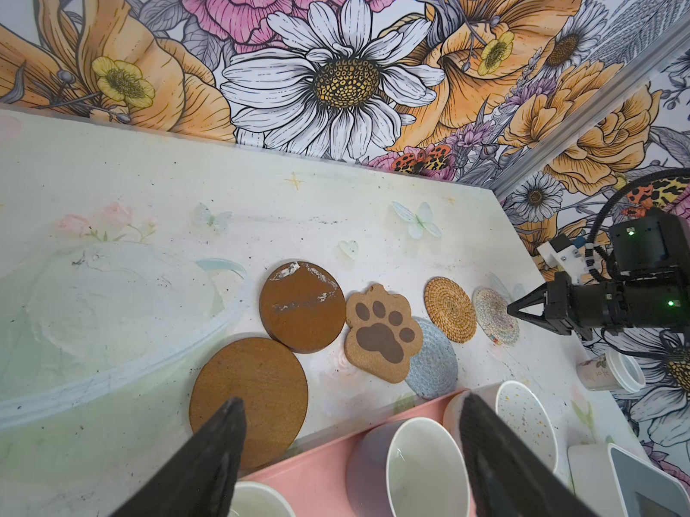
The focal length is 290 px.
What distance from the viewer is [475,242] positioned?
2.052 feet

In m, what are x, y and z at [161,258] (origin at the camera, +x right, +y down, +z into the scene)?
(-0.202, 0.000, 0.329)

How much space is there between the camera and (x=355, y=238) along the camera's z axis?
1.550ft

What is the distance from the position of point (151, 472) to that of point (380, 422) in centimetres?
21.7

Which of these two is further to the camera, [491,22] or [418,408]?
[491,22]

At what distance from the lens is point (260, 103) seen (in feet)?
1.411

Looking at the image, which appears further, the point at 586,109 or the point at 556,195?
the point at 556,195

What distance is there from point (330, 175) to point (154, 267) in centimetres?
30.4

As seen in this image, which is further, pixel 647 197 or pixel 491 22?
pixel 647 197

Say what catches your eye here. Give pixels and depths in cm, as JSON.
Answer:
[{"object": "paw coaster", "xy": [384, 333], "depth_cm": 39.9}, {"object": "grey-blue coaster", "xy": [434, 367], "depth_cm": 41.6}, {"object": "tray", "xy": [319, 460], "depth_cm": 29.6}]

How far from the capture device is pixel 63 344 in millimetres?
259

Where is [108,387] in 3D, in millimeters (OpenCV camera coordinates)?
(-201, 103, 258)

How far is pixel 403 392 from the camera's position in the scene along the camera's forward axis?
1.239ft

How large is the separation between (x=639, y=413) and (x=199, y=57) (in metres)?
0.994

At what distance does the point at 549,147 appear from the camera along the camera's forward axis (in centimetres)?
69.9

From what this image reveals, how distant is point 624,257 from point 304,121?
0.490 m

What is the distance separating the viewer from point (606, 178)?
0.622 m

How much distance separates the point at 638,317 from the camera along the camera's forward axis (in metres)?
0.354
